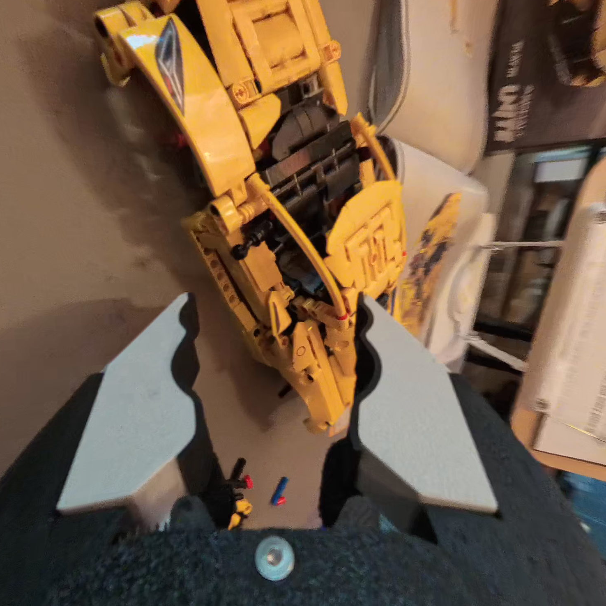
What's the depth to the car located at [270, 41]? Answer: It's about 5.7 inches away.
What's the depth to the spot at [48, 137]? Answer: It's about 4.9 inches away.
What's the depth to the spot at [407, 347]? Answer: It's about 4.0 inches away.
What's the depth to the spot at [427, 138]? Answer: It's about 12.1 inches away.
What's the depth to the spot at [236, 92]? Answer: It's about 5.3 inches away.
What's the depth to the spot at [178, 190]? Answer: It's about 6.5 inches away.
